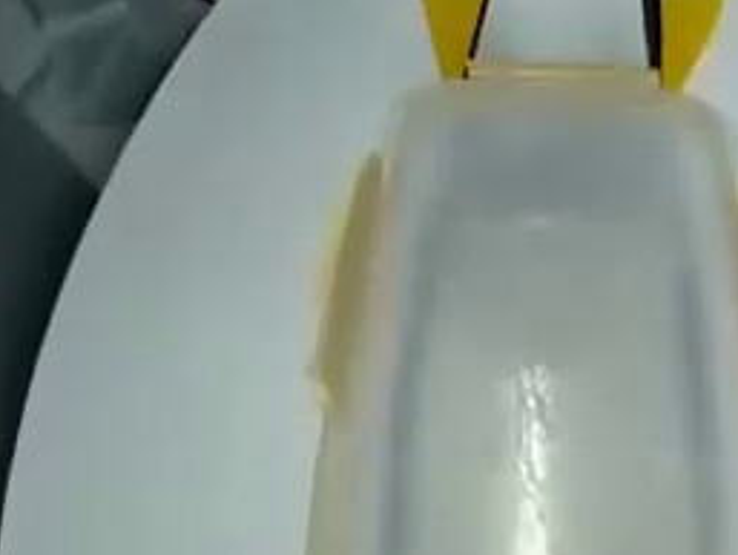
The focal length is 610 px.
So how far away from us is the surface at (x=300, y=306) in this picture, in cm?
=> 24.6 centimetres
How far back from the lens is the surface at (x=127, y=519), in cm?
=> 21.3 centimetres
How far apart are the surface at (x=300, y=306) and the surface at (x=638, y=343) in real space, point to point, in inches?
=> 5.2 inches
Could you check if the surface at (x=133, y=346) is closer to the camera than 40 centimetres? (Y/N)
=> Y
